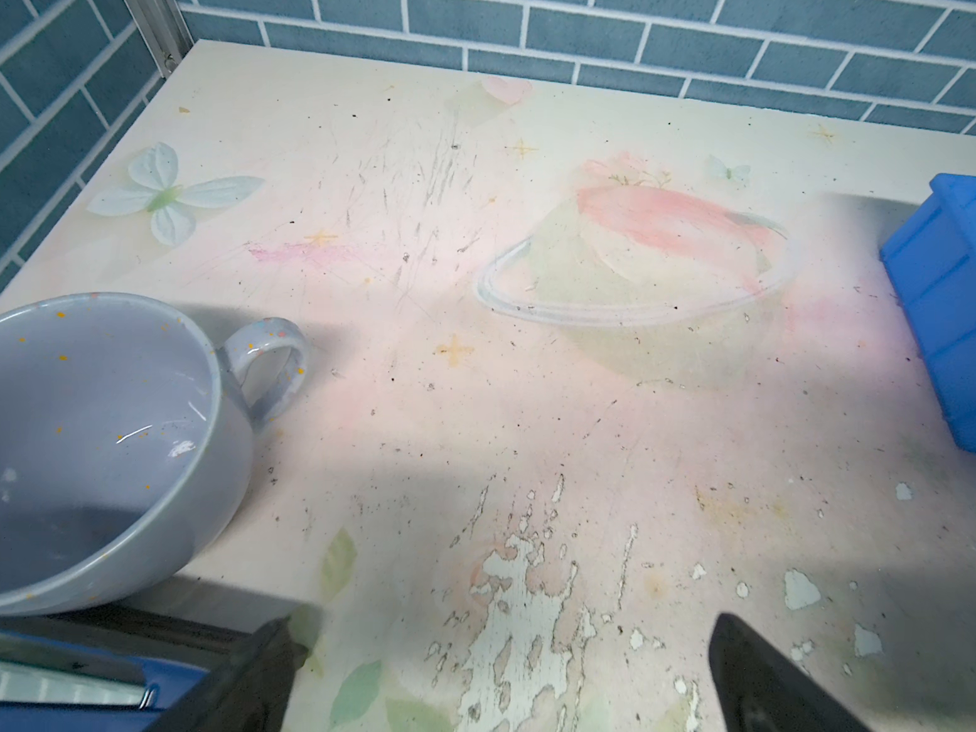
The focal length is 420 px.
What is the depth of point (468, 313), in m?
0.289
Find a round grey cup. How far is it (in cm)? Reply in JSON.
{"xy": [84, 422], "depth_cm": 20.1}
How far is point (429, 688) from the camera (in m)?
0.187
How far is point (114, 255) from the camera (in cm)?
29.0
